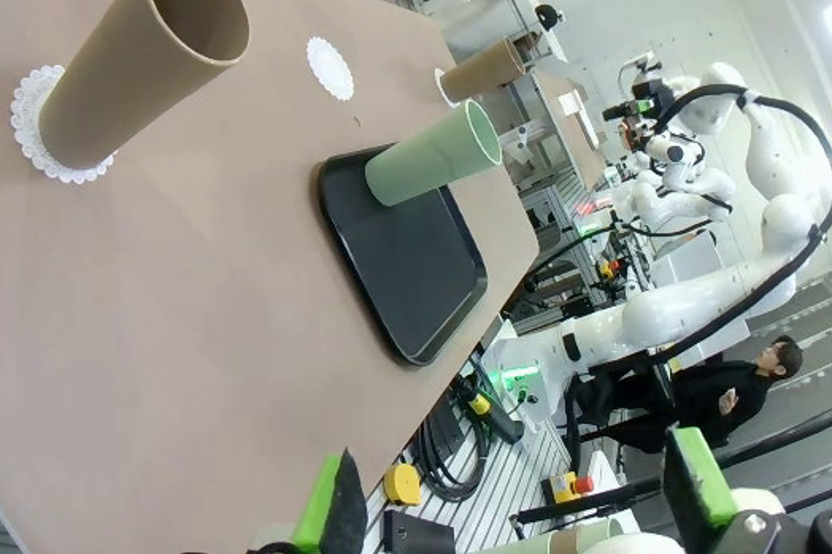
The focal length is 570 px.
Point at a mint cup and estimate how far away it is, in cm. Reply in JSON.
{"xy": [459, 146], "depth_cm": 64.6}
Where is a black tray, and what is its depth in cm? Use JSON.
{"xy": [410, 253], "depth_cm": 73.8}
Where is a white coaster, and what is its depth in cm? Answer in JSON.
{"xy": [329, 67], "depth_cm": 72.6}
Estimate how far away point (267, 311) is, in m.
0.47
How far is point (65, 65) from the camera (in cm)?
33.8
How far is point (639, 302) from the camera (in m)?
1.09
